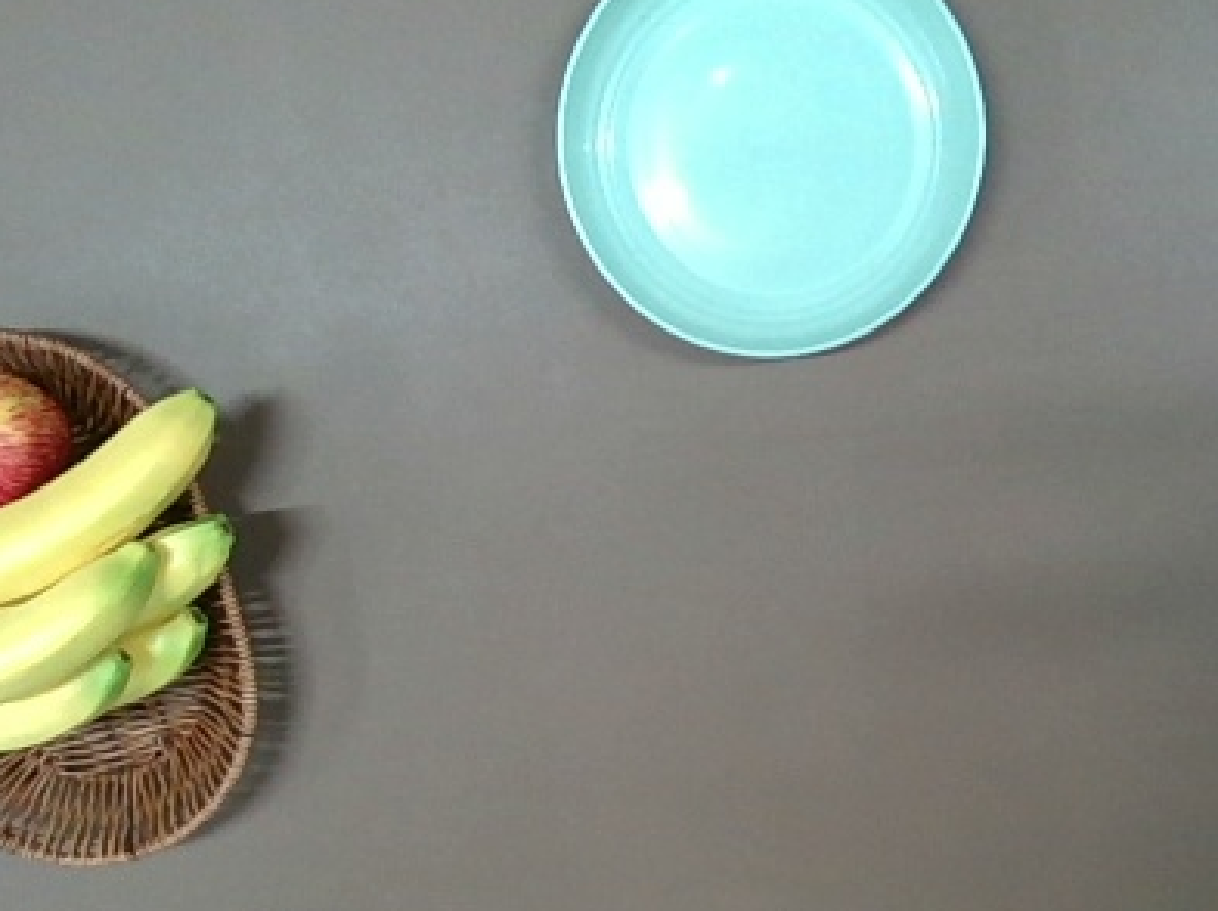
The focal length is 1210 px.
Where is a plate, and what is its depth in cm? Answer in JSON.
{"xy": [770, 94], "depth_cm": 57.0}
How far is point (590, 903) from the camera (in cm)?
65.7
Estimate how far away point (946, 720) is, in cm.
63.2
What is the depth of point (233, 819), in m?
0.652
